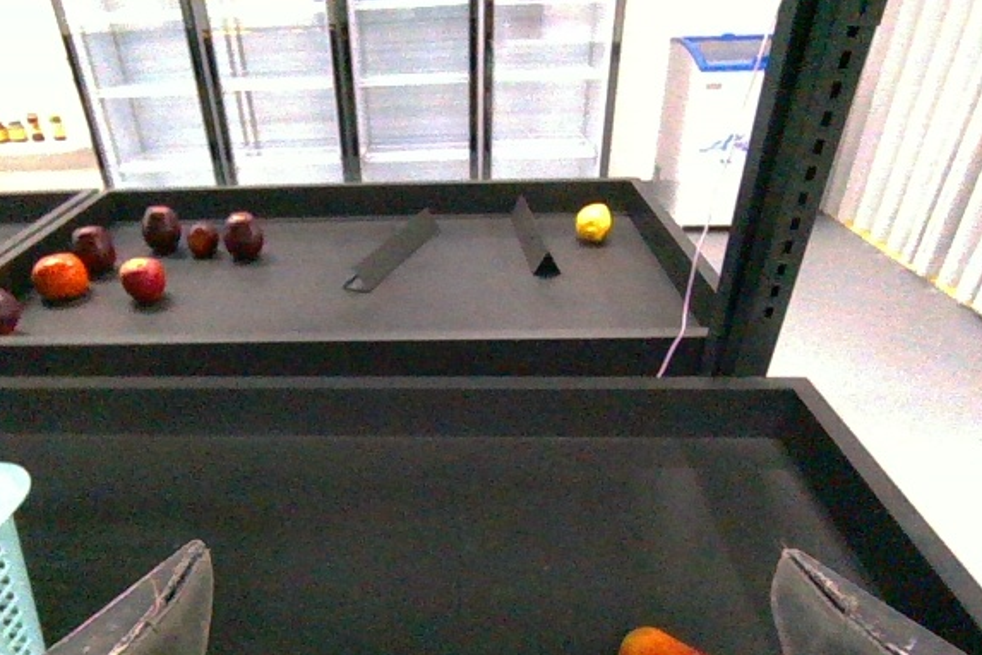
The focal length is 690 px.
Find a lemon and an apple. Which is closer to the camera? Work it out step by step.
Lemon: pixel (593, 220), depth ~ 134.0 cm
Apple: pixel (139, 273), depth ~ 115.4 cm
Comparison: 115.4 < 134.0
Closer to the camera: apple
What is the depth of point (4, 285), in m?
1.177
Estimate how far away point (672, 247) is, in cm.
119.7
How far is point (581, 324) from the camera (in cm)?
105.1
